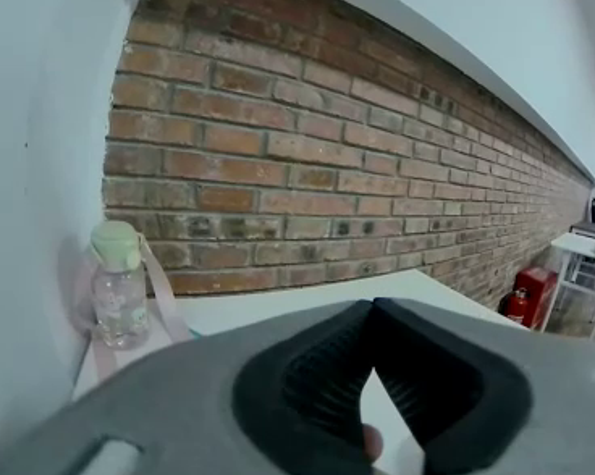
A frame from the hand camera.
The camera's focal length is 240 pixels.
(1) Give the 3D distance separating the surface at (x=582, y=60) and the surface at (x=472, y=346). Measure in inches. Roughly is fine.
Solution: 97
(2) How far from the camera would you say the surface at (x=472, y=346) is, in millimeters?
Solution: 62
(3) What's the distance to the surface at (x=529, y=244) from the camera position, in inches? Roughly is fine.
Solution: 46
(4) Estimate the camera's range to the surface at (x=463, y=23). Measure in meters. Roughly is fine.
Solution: 0.34
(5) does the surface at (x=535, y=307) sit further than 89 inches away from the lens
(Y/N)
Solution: N.
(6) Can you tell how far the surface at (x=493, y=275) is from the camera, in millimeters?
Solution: 1027
